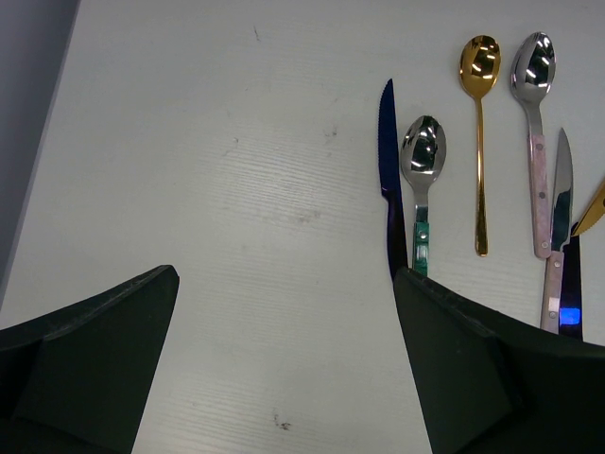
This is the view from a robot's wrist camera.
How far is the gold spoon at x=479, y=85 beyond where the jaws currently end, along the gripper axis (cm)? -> 24.8 centimeters.
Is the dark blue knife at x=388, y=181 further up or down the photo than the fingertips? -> Up.
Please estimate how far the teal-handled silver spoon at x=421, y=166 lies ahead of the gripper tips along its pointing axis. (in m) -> 0.176 meters.
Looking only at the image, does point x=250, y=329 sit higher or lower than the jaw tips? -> Lower.
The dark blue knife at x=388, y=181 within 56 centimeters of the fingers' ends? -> Yes.
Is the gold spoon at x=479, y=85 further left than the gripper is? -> No.
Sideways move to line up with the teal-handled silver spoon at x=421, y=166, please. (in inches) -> Right: 4.5 inches.
